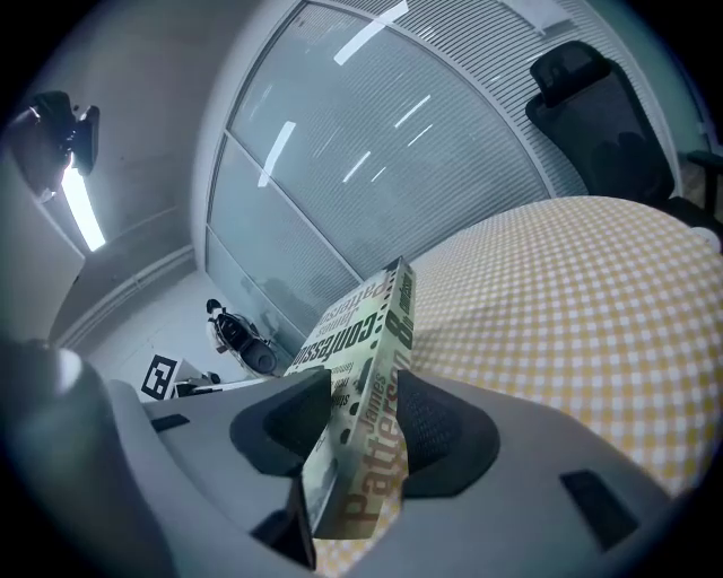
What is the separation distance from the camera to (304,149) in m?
0.755

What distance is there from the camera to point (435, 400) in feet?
0.223

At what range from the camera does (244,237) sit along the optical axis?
132.2 centimetres

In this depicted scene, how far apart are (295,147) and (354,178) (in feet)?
1.360

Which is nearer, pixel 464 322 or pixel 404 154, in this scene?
pixel 464 322

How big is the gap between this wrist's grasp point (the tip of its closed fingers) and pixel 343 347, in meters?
0.032

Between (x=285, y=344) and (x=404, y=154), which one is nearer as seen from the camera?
(x=404, y=154)

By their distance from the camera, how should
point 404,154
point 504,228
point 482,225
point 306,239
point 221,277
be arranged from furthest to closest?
point 221,277, point 306,239, point 404,154, point 482,225, point 504,228

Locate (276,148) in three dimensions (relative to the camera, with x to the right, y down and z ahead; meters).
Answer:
(-0.520, -0.855, 0.795)

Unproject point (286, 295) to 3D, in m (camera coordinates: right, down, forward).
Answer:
(-0.702, 0.050, 1.505)

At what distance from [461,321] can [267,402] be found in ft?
0.976

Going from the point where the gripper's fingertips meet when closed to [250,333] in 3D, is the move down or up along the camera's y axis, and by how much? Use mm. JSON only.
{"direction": "down", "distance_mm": 441}

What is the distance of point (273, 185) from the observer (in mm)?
935

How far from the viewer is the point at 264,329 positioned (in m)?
2.140

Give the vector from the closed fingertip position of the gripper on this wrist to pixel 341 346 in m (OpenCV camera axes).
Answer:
(-0.010, -0.005, 0.033)

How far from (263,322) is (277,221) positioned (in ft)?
4.883

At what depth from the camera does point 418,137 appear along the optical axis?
1.844 ft

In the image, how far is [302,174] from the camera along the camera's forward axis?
0.841 meters

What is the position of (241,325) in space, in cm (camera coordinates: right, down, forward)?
(-134.7, 40.0, 165.4)

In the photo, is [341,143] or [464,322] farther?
[341,143]

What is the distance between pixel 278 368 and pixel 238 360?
54.7 cm

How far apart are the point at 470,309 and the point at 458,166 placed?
2.174ft

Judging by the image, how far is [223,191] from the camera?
3.723 ft

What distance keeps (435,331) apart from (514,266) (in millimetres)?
194

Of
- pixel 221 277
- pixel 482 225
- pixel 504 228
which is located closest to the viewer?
pixel 504 228

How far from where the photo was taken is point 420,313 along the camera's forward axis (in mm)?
387

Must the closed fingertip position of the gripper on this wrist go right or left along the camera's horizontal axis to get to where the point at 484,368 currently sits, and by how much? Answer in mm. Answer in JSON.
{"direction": "right", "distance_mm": 157}
